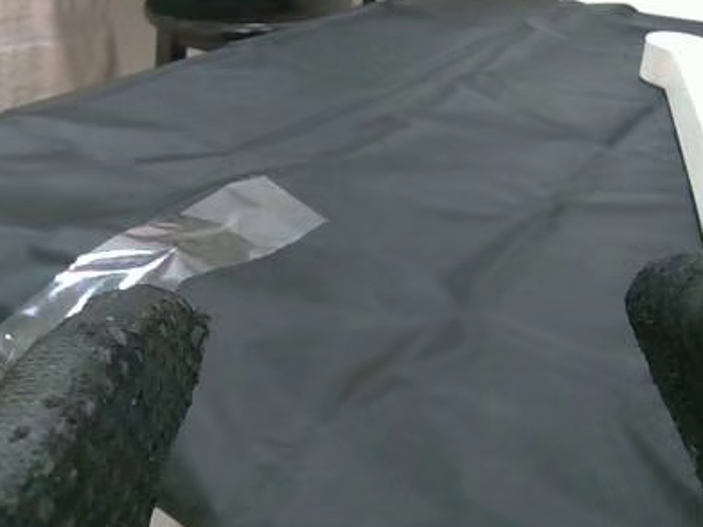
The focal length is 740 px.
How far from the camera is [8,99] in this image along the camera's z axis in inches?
38.98

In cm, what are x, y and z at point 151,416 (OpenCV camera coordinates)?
(-2.3, 1.7, 8.4)

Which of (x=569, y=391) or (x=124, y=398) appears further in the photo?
(x=569, y=391)

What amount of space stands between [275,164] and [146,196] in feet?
0.267

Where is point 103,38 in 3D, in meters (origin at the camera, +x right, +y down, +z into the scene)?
(-0.366, -0.333, 1.084)

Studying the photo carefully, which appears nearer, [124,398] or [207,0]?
[124,398]

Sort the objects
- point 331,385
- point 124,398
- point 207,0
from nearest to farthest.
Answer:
point 124,398, point 331,385, point 207,0

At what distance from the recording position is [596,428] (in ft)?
0.867

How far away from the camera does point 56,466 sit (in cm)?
6.4

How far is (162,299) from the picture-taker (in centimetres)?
9.4

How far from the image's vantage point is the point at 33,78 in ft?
3.314

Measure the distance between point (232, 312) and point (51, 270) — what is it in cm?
9.1

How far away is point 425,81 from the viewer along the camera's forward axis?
22.85 inches

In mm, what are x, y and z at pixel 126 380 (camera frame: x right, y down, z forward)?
(-24, 12, 78)

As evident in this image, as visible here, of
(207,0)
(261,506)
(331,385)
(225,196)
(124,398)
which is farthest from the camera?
(207,0)

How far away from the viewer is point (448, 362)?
0.960 ft

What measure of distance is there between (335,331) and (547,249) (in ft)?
0.421

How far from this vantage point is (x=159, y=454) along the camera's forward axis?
8.7cm

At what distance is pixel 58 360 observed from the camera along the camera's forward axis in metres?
0.074

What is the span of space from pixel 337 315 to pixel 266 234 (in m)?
0.076

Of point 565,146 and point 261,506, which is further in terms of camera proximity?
point 565,146

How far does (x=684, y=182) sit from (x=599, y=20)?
0.426 meters

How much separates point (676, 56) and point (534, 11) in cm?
26.6
